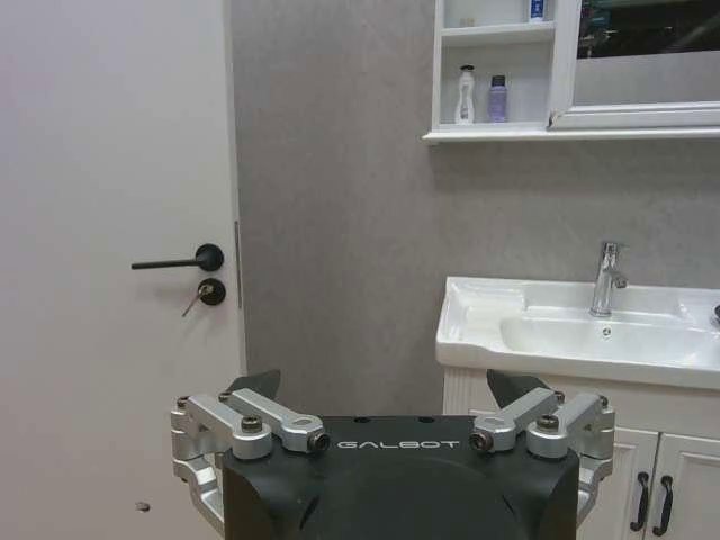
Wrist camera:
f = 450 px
Q: Work out how far the point at (540, 289) is from the camera's viewpoint. Measure in cm. Just the number.
A: 120.5
Q: Please tell me the depth of the point at (633, 428) as seen from the camera. Measure in cm. Just the number.
A: 79.6
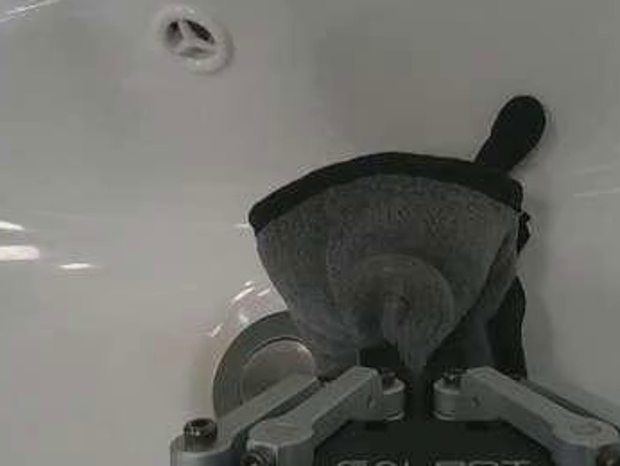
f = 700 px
Q: Work out how far the point at (572, 29) is from the camera's viewpoint. Measure in cm. Just the number.
A: 20.8
Q: Please tell me the depth of the point at (33, 0) as seen from the camera. Measure in cm. Just the number.
A: 27.6
